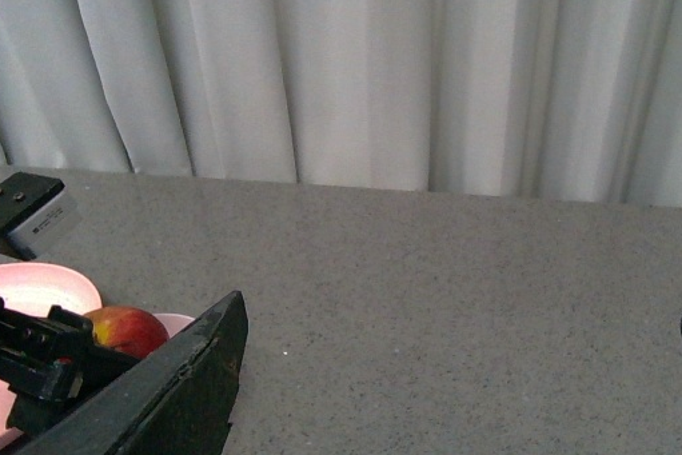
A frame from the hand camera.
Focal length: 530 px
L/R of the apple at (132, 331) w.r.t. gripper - Left.
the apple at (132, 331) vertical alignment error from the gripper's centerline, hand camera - 19.5 cm down.
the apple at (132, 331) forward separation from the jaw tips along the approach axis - 18.4 cm.
